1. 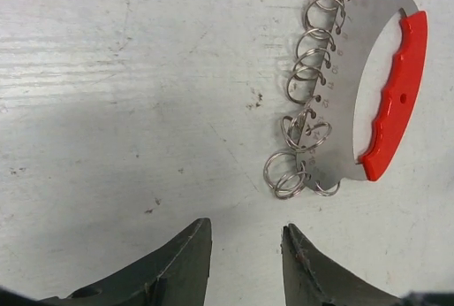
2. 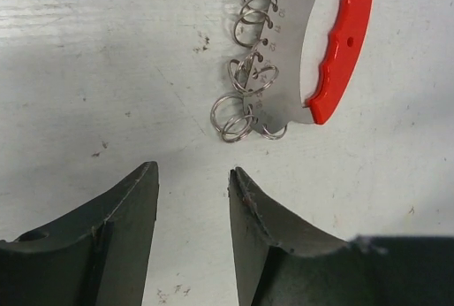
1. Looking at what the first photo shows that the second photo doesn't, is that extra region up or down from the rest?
up
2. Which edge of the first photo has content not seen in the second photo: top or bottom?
top
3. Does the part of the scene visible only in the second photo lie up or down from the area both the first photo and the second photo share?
down
